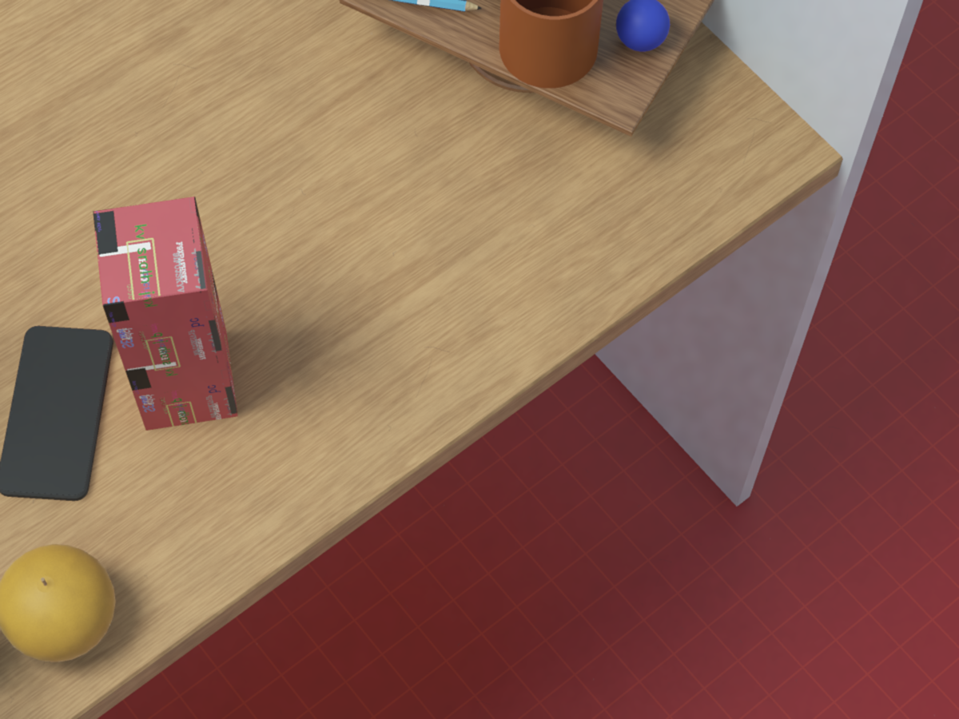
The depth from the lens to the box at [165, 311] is 1.3 meters.
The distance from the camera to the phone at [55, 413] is 1.5 meters.
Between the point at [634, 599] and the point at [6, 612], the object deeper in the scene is the point at [634, 599].
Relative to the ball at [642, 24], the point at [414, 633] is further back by 0.7 meters.
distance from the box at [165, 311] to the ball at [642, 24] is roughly 0.5 meters
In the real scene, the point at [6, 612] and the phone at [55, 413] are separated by 0.2 meters, point to point.
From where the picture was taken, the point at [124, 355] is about 1.4 meters away.
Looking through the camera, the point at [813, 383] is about 2.3 meters away.
